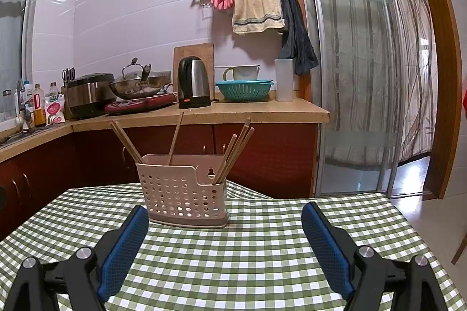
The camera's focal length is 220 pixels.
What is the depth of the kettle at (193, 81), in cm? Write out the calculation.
Physical span ≈ 13.8 cm
Edges: (177, 83), (208, 80)
Apparent span = √((208 - 177)² + (83 - 80)²) = 31 px
Distance = focal length × physical span / apparent span = 220 × 13.8 / 31 = 97.9 cm
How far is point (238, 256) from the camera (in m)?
0.358
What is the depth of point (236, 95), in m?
1.027
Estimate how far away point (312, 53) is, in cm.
107.1
